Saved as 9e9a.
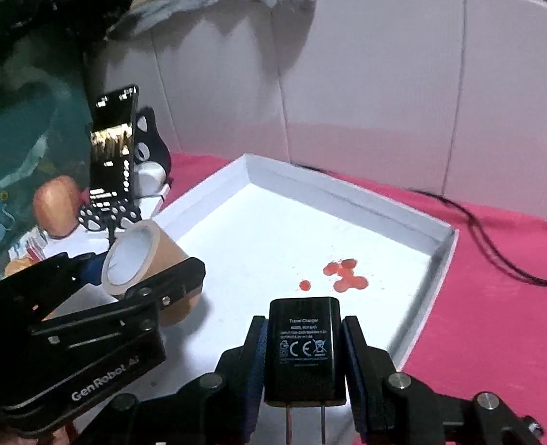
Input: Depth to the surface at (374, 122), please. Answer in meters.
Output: 0.298
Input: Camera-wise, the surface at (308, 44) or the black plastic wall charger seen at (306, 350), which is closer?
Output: black plastic wall charger seen at (306, 350)
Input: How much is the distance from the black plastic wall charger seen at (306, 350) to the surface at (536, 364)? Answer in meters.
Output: 0.208
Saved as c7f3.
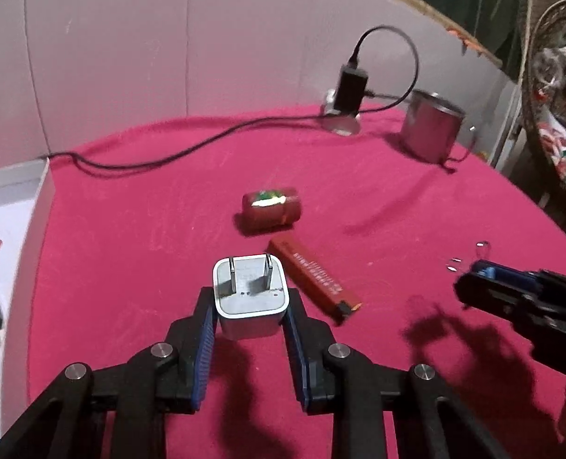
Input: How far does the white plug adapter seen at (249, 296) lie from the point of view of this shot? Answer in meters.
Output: 0.101
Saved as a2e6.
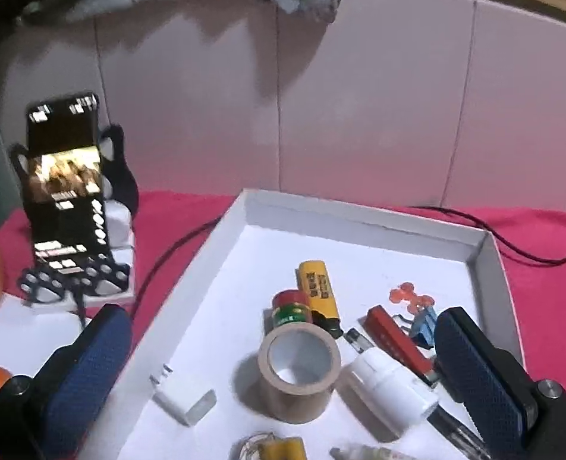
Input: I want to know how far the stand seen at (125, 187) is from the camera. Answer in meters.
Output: 0.325
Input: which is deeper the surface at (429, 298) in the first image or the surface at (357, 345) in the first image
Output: surface at (429, 298) in the first image
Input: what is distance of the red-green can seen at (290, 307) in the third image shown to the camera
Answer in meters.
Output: 0.260
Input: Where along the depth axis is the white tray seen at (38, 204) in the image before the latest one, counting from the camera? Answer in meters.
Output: 0.169
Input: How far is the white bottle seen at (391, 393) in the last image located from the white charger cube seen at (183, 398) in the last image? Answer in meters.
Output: 0.125
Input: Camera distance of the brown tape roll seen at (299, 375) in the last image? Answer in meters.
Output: 0.221
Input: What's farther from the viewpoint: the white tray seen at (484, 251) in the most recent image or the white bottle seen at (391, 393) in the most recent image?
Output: white tray
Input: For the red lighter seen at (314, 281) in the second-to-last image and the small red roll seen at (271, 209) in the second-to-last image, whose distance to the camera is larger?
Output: small red roll
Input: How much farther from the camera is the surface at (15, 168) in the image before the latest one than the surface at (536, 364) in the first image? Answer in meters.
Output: 0.034
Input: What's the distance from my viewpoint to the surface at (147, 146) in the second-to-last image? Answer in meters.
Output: 0.298
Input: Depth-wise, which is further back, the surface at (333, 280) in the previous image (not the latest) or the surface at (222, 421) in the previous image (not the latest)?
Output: surface at (333, 280) in the previous image (not the latest)
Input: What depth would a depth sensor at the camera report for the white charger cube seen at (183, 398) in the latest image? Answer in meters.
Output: 0.201
